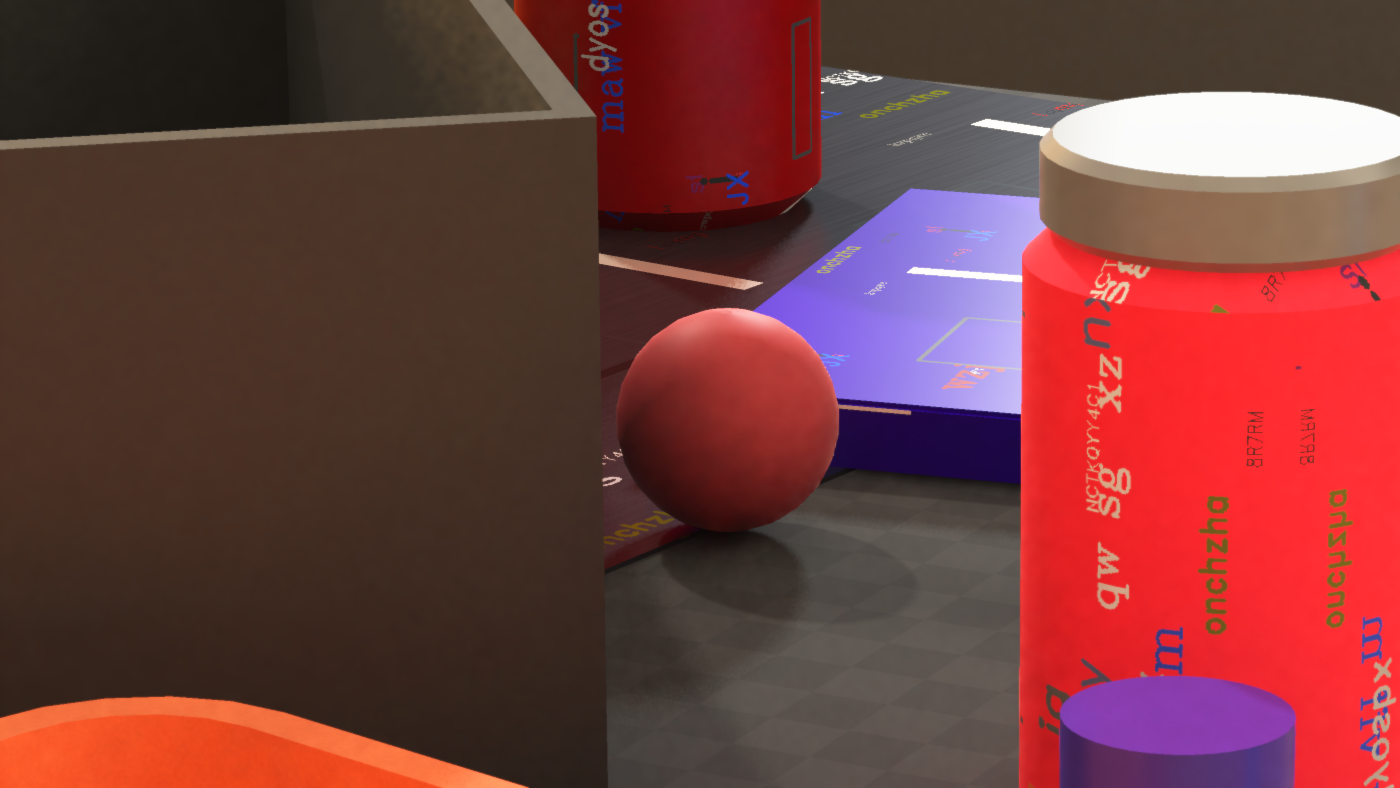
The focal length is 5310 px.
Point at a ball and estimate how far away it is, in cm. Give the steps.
Pixel: (727, 420)
Edges: (700, 312), (754, 527)
Size in the image = √((754 − 700)² + (527 − 312)²) = 222 px
True size ≈ 4.2 cm
Distance from the camera = focal length × true size / size in the image = 5310 × 4.2 / 222 = 100.5 cm
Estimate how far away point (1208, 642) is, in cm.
81.2
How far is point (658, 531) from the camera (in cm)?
102.3
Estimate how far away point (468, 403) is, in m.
0.842
